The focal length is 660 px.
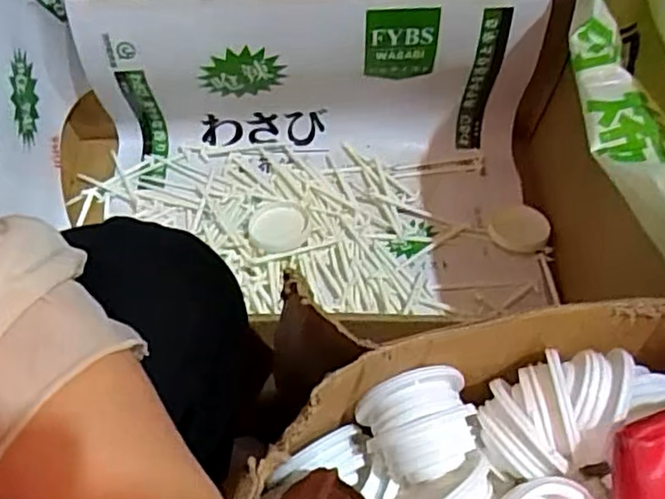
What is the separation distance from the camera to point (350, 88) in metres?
0.89

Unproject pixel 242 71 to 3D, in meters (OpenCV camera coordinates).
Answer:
(-0.113, -0.223, 0.835)

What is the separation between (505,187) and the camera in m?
0.95

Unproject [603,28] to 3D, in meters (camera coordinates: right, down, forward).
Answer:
(0.277, -0.225, 0.678)

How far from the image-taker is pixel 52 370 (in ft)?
0.84

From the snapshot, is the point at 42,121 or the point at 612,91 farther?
the point at 42,121

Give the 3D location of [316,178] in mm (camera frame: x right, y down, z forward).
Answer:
(-23, -100, 934)

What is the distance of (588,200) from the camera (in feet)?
3.20

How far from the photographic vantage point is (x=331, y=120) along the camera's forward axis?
94.9 cm

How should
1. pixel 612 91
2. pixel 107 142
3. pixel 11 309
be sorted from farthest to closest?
pixel 107 142 > pixel 612 91 > pixel 11 309

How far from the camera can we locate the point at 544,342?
43.5cm

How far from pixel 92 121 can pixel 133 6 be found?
193 millimetres

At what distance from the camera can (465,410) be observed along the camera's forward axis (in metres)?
0.41

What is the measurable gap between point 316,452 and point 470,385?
0.12 m

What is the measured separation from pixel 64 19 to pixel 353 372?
1.976 feet

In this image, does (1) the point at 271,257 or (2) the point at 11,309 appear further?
(1) the point at 271,257

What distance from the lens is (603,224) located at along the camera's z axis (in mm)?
981

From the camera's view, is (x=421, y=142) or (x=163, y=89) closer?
(x=163, y=89)

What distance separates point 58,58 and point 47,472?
2.227ft

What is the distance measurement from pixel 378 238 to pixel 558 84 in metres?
0.32

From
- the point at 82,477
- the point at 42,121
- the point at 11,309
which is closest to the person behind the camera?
the point at 82,477

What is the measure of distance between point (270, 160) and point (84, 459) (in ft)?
2.43

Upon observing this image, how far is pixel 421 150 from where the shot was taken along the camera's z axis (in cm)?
96.9
